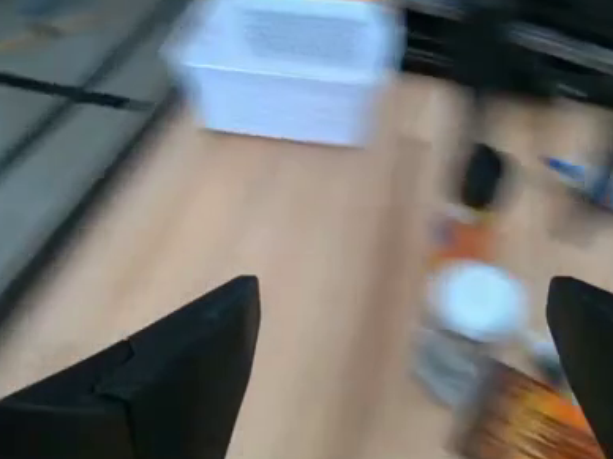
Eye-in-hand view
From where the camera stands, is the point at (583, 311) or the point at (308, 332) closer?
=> The point at (583, 311).
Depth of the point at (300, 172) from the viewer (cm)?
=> Roughly 49.7 cm.
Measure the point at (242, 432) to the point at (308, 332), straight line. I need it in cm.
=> Roughly 8.4 cm.
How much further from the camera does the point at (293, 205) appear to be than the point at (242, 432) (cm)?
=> Roughly 12.5 cm.
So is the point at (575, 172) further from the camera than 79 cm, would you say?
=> Nope.
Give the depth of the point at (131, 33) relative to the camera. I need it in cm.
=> Roughly 224.2 cm.
